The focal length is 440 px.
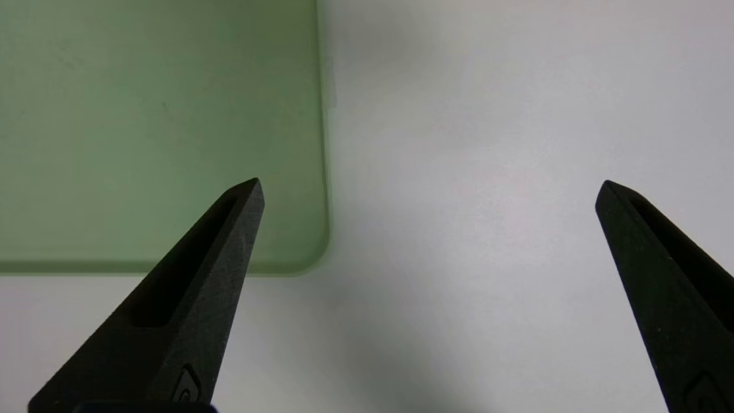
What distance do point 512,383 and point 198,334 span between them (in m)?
0.307

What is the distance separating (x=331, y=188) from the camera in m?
0.300

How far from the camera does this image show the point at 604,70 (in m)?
0.266

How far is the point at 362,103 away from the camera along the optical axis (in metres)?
0.284

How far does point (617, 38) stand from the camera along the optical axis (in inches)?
10.30

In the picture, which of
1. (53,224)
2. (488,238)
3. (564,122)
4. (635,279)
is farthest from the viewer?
(53,224)

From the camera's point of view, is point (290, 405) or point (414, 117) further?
point (290, 405)

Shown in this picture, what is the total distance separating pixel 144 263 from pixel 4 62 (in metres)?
0.155

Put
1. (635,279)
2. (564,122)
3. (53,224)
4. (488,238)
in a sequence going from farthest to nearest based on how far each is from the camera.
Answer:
1. (53,224)
2. (488,238)
3. (564,122)
4. (635,279)

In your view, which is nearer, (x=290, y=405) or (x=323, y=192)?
(x=323, y=192)

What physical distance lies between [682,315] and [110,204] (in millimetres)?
336

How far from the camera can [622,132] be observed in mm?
274

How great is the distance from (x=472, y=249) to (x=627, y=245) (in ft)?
0.673

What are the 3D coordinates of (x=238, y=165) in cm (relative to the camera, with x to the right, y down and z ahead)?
(-8.6, -2.7, 29.9)

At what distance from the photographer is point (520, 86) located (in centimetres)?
27.3

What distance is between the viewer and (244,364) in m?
0.342

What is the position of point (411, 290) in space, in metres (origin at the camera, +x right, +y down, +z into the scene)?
(0.032, 0.061, 0.314)

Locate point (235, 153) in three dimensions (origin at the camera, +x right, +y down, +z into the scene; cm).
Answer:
(-8.7, -3.5, 29.8)

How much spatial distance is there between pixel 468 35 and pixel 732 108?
0.574 feet

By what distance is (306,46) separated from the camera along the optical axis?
0.277 m

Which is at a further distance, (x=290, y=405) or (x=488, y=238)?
(x=290, y=405)

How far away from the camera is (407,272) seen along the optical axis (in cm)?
31.1

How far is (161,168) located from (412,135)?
0.562 feet
